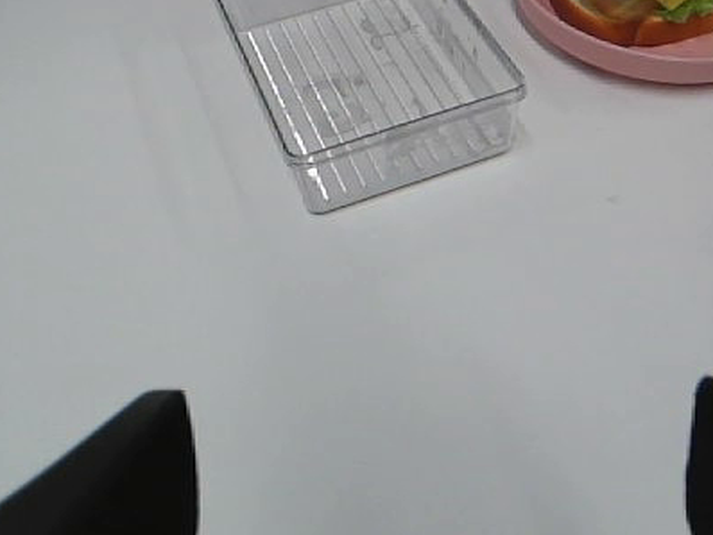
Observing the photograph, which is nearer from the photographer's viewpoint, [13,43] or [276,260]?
[276,260]

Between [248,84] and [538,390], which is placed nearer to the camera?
[538,390]

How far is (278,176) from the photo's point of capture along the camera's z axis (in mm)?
498

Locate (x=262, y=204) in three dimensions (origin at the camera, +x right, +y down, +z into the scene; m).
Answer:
(-0.051, -0.034, 0.486)

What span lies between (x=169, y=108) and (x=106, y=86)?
0.047m

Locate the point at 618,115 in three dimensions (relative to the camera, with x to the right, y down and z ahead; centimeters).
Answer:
(15.3, -8.9, 50.2)

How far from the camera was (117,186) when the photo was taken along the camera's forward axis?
0.504 metres

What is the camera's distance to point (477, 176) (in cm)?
48.4

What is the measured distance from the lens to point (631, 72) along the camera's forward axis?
0.507 metres

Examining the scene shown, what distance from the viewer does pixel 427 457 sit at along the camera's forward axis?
0.387 metres

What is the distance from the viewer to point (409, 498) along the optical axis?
37.7cm

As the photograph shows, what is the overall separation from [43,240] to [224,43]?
17.6 cm

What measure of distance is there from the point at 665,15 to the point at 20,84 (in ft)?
1.304

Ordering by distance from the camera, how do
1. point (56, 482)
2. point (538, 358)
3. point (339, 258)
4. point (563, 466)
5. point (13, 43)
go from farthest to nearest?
point (13, 43)
point (339, 258)
point (538, 358)
point (563, 466)
point (56, 482)

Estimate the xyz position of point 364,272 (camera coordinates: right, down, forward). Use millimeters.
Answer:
(4, 3, 451)

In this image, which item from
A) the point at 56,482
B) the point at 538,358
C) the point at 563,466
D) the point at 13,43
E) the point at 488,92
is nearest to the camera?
the point at 56,482

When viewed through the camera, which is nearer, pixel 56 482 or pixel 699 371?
pixel 56 482

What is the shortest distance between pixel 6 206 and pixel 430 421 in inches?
10.52

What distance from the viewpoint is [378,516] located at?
14.72 inches

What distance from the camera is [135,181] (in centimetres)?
50.6

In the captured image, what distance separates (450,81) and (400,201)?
0.100m

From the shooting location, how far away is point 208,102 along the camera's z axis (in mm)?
541

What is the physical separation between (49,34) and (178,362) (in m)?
0.283
